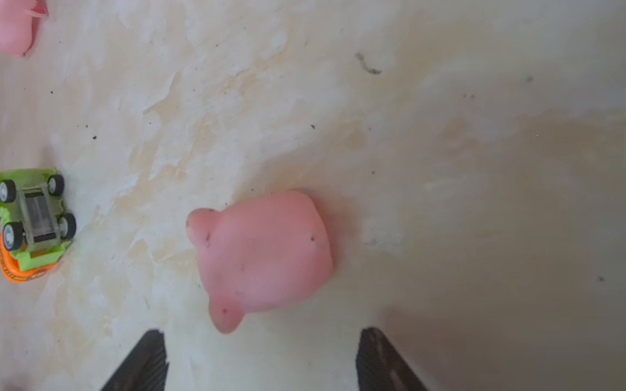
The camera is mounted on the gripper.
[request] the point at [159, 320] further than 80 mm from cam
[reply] yes
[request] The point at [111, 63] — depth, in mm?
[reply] 162
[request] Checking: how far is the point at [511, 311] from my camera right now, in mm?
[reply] 100
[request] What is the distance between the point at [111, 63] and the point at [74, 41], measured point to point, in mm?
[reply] 38
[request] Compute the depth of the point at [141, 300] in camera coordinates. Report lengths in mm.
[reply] 163
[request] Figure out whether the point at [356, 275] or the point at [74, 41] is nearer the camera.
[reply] point at [356, 275]
